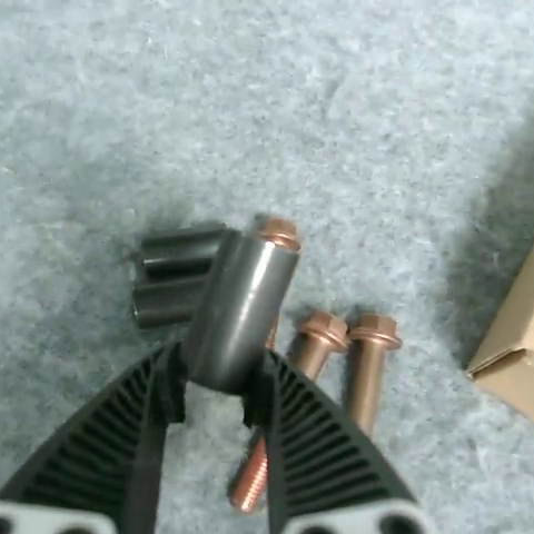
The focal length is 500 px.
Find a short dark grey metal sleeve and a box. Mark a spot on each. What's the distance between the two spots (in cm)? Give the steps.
Short dark grey metal sleeve: pixel (254, 269), depth ≈ 12.0 cm
Box: pixel (523, 362), depth ≈ 15.3 cm
Gap across the image ≈ 8.7 cm
Depth gap = 15.3 - 12.0 = 3.3 cm
Total distance = √(gap across the image² + depth gap²) = √(8.7² + 3.3²) = 9.3 cm
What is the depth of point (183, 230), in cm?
19.5
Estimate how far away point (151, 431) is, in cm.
10.2
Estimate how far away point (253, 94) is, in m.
0.242
